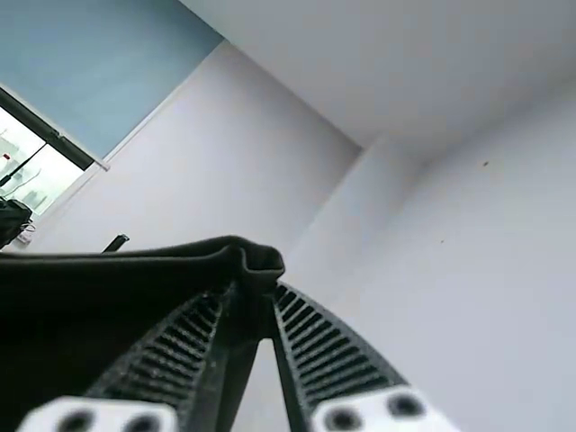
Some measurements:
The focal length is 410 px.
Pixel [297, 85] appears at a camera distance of 75.6 in.
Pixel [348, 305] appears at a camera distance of 59.7 in.
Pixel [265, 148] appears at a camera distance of 82.0 in.
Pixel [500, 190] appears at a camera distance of 47.2 in.
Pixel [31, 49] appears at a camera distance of 77.8 in.
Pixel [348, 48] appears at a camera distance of 62.1 in.
